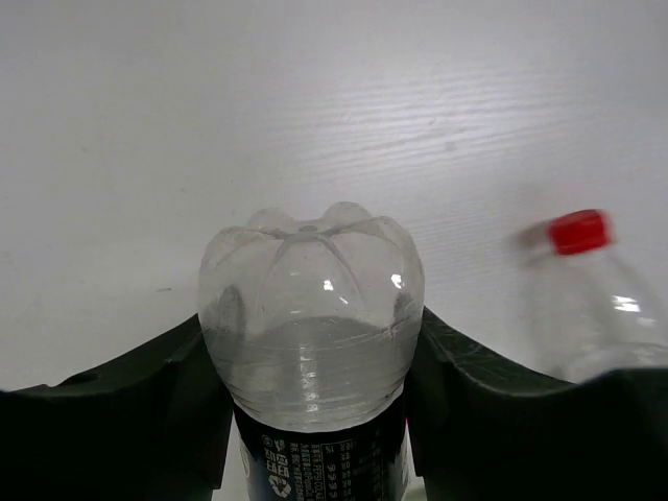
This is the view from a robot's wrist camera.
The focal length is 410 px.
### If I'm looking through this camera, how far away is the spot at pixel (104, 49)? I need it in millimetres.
249 millimeters

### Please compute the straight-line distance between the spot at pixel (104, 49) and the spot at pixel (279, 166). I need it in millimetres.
128 millimeters

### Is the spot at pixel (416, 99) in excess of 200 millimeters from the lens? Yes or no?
yes

